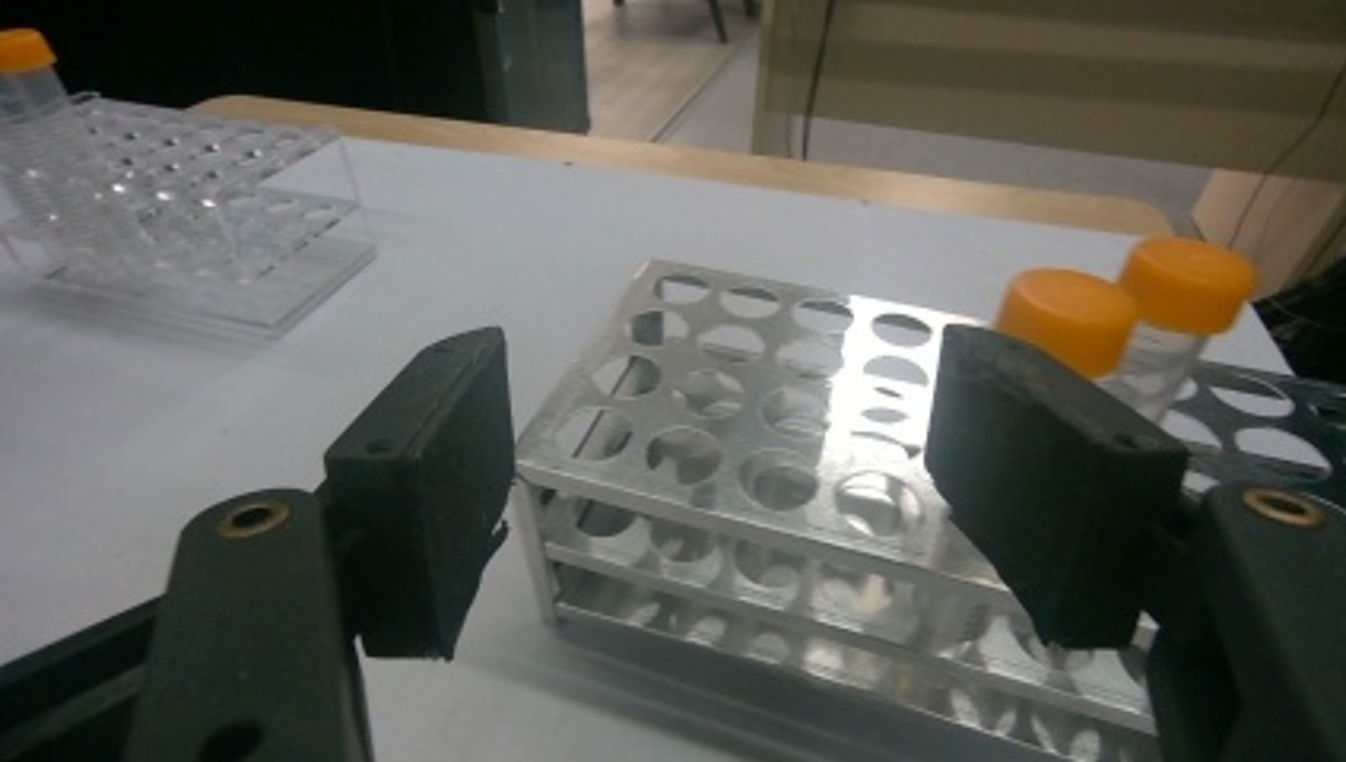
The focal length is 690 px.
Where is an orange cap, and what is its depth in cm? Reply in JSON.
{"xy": [1068, 309], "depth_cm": 11.3}
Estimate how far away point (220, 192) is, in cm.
28.4
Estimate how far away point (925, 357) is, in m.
0.198
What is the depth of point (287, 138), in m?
0.334
